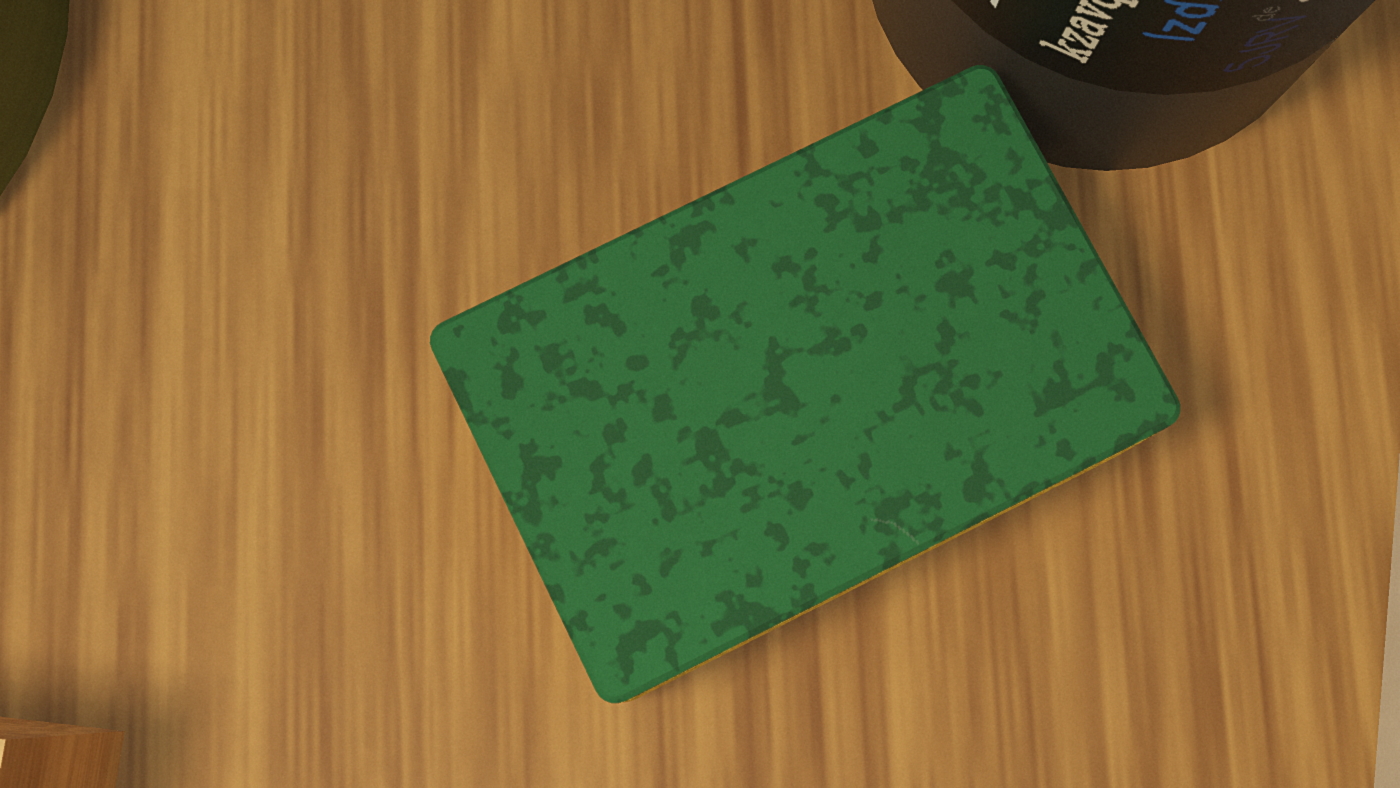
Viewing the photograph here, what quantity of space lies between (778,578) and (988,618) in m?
0.055

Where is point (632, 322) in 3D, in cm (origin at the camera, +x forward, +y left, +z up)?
(26.1, 1.0, 1.1)

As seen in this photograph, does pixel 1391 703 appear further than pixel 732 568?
Yes

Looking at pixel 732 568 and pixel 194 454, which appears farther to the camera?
pixel 194 454

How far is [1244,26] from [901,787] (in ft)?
0.446

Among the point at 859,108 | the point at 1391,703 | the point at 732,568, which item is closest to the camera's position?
the point at 732,568

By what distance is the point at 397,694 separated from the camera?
0.290 m

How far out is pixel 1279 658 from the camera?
0.291m

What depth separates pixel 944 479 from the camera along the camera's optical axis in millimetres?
257

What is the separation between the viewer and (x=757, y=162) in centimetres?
30.7

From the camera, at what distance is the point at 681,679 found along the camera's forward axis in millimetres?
291

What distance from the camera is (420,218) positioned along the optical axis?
0.305 m

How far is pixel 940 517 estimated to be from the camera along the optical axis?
10.08 inches

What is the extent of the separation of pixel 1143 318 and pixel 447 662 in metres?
0.137

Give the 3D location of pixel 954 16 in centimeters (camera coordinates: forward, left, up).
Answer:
(27.4, -4.1, 6.1)

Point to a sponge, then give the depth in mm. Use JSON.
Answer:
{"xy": [801, 382], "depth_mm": 260}

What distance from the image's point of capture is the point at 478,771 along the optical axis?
0.945 ft
